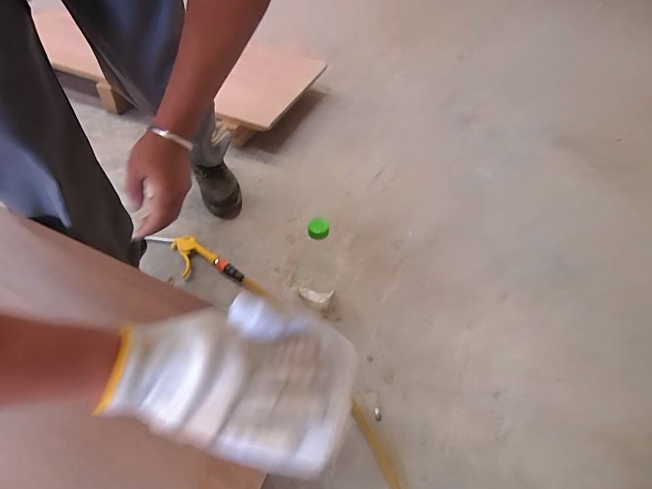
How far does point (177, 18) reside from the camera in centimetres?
51.3

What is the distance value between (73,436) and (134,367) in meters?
0.10

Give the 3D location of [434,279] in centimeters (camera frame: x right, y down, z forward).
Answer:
(26.2, 8.5, 85.9)

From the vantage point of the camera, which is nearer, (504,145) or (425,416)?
(425,416)

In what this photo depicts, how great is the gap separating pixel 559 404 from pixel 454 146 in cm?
92.8

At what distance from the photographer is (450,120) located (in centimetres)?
142.9

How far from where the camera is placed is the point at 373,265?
857mm

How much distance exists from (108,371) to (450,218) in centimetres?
94.1

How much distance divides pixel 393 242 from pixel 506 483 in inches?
21.38

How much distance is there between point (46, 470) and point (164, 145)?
358 millimetres

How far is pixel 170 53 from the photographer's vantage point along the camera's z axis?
1.711ft

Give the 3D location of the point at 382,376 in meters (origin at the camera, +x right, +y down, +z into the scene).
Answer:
(0.111, 0.262, 0.695)

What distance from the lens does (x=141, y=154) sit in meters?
0.44

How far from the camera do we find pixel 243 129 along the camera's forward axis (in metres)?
1.07

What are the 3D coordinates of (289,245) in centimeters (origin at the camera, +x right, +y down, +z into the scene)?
(-9.3, 0.4, 88.7)

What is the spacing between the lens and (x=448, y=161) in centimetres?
128.8

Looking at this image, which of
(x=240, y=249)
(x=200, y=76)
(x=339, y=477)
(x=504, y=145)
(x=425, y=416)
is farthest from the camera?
(x=504, y=145)

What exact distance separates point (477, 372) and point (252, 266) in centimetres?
53.2

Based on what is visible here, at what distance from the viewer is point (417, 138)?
140.4cm

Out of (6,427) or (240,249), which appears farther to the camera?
(240,249)

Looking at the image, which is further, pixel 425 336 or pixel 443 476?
pixel 425 336

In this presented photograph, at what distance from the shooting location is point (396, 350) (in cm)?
72.9

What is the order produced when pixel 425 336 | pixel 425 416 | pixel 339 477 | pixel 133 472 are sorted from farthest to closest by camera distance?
pixel 425 336
pixel 425 416
pixel 339 477
pixel 133 472
